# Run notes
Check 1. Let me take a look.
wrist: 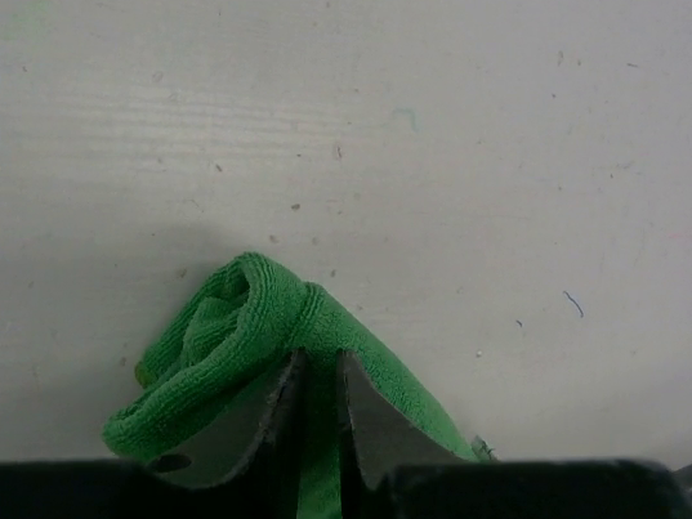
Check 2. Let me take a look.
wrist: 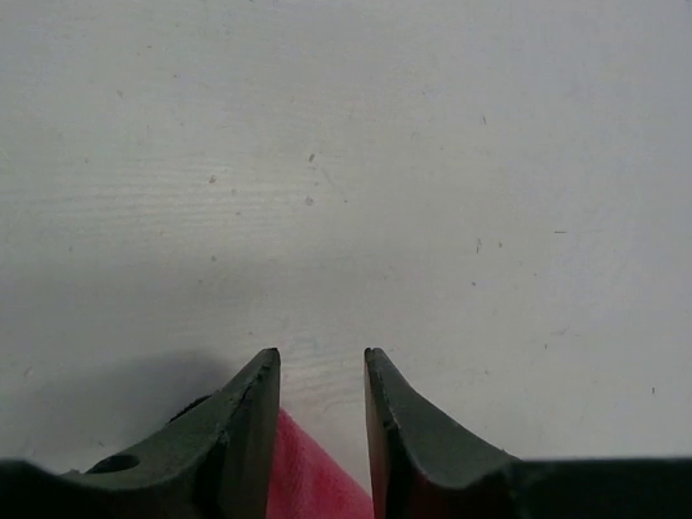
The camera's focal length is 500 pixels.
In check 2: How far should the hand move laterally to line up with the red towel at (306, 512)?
It comes to 0.9 centimeters to the left.
